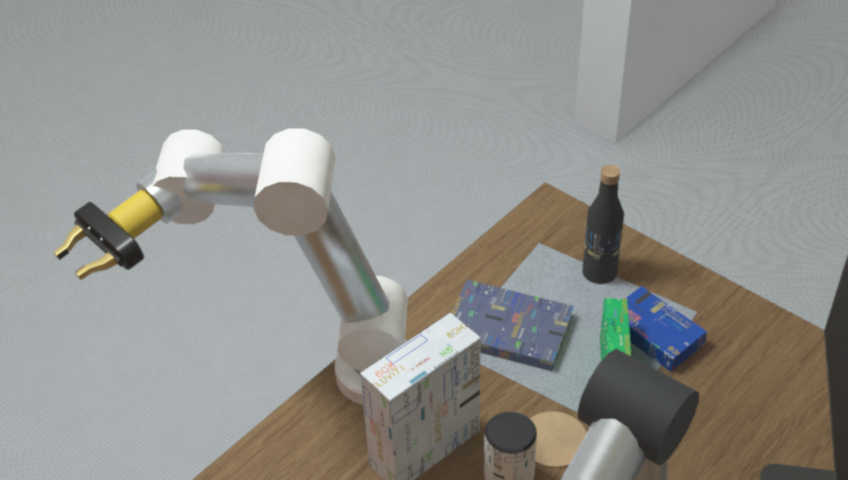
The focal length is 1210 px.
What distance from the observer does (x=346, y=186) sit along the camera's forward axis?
325.6cm

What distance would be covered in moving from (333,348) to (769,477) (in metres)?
1.30

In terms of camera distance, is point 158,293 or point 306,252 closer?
point 306,252

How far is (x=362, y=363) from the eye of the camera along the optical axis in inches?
72.36

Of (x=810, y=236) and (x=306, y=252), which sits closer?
(x=306, y=252)

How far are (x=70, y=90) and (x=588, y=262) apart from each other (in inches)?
82.22

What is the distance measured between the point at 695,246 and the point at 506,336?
1236 mm

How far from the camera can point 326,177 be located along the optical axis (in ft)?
5.36

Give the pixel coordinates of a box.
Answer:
[422, 400]

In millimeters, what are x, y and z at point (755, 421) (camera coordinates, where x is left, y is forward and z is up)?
(-508, 1858, -278)

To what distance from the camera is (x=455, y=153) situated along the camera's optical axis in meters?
3.34

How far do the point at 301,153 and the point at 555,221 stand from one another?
2.276 feet

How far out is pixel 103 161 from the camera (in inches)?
132.13

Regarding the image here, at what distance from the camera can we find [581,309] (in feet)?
6.67

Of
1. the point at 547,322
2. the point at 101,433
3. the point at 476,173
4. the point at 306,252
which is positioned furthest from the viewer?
the point at 476,173

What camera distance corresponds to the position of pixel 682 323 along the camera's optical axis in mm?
1960

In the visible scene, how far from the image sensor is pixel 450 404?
68.90 inches

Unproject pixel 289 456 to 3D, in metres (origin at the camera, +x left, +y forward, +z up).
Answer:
(0.203, 1.833, -0.327)

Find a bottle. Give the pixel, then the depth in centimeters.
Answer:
(604, 230), 198.3 centimeters
